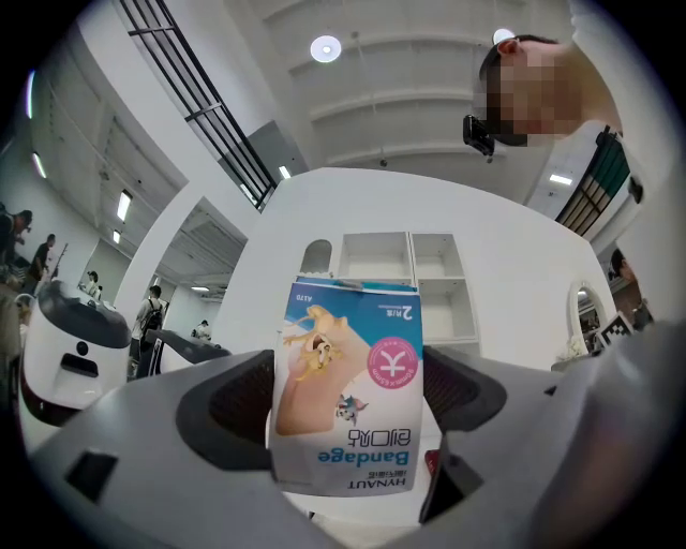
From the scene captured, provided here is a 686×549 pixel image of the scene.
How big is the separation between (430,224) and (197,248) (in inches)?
143.85

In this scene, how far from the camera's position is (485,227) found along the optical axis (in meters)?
1.070

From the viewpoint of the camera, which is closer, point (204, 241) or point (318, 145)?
point (204, 241)

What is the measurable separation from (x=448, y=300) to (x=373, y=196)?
4.017 ft

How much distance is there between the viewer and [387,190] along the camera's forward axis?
61.93 inches

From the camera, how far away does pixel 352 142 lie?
3.779 metres

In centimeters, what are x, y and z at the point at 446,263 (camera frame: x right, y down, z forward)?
(66.3, -6.3, 96.8)

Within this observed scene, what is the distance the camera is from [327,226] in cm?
152.3

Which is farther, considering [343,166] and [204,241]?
[343,166]

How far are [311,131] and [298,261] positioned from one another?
4.396m

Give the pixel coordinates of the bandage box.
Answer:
[346,365]

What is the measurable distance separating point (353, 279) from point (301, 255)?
0.368m

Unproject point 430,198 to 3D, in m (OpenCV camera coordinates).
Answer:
(0.804, -0.705, 1.364)

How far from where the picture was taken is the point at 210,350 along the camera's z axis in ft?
2.596

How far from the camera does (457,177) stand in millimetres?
4065

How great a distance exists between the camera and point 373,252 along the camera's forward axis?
1.141 meters

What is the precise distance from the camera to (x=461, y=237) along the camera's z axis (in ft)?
3.587

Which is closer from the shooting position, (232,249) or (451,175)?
(232,249)
